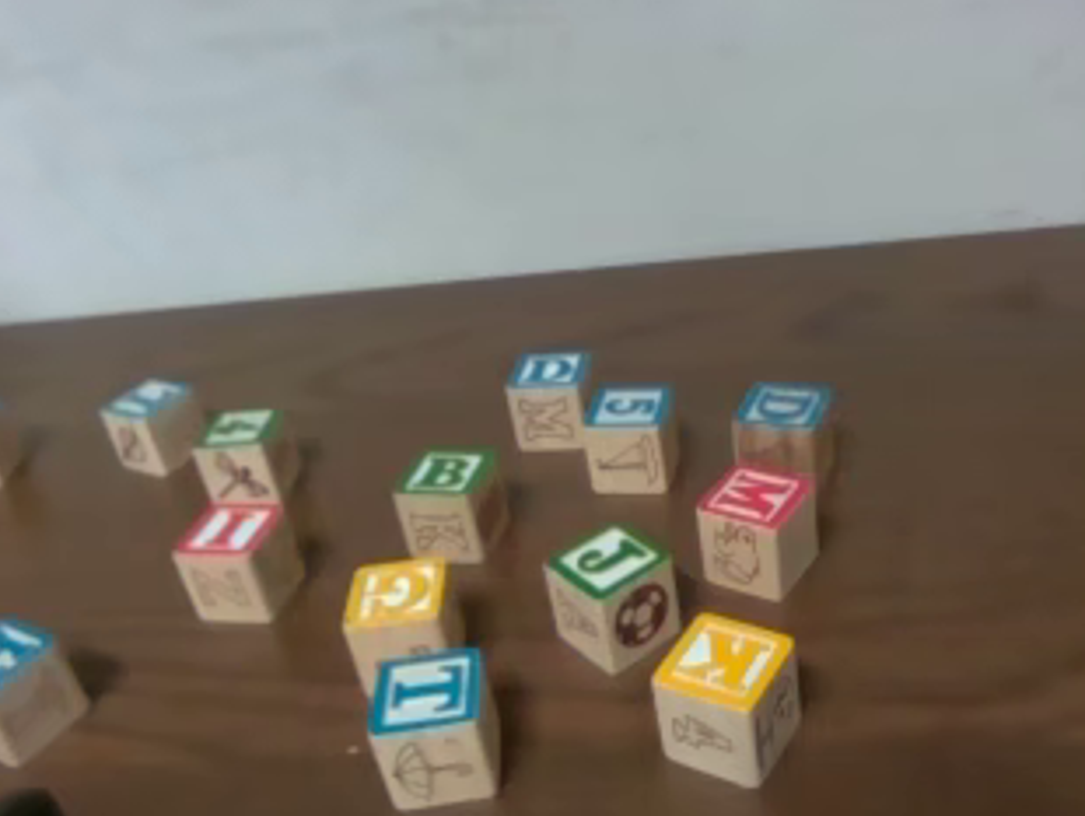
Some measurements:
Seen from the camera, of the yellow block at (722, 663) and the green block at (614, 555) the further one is the green block.
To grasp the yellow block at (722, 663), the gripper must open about 0.03 meters.
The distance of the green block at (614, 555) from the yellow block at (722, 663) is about 0.06 meters.
